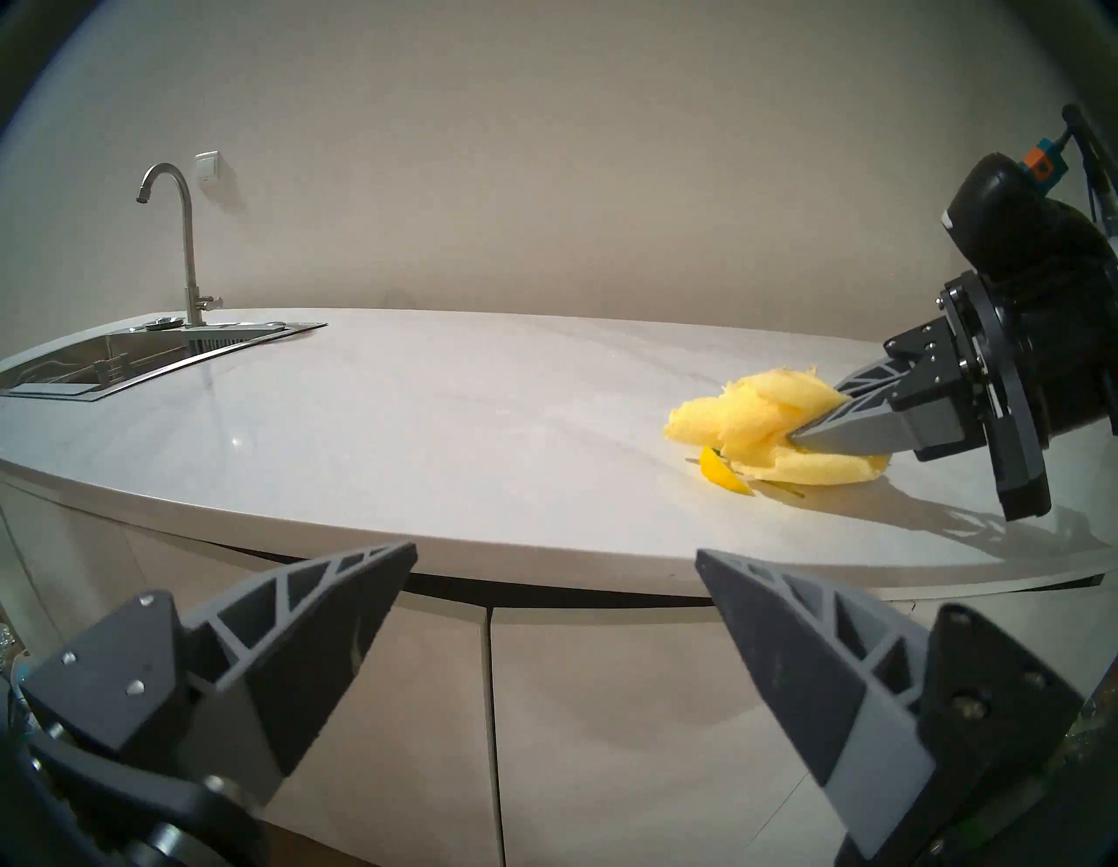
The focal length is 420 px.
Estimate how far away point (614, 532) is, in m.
0.181
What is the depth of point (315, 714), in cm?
6.8
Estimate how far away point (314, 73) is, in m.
0.843
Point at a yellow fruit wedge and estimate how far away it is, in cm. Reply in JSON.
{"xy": [717, 475], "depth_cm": 22.8}
